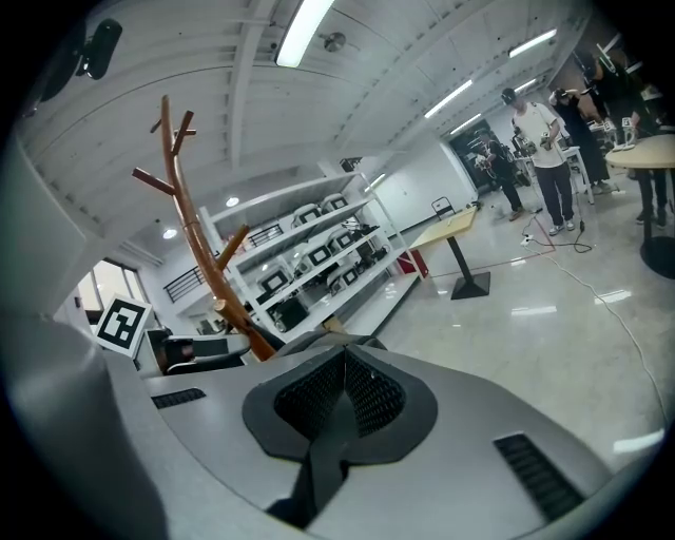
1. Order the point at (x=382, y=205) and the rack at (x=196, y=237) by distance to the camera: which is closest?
the rack at (x=196, y=237)
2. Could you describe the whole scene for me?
A dark, textured gripper sits in the foreground of a wide, distorted view of a room with a shiny floor and a white ceiling with long lights. A branching wooden stand rises on the left in front of white shelves holding various dark items. On the right, several people stand near tables, and a cable runs along the floor.
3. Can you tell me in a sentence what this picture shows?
It is a fisheye view from a gripper looking across a bright indoor workspace with shelves, tables and several people.
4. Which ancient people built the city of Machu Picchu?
The Inca built Machu Picchu in the 15th century.
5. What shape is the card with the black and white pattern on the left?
Square
